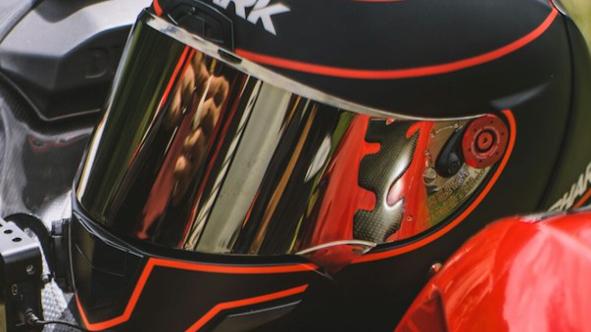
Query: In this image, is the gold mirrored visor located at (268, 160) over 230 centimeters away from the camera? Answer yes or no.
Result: No.
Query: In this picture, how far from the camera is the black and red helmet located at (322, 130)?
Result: About 117 centimeters.
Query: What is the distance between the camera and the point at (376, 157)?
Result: About 119 centimeters.
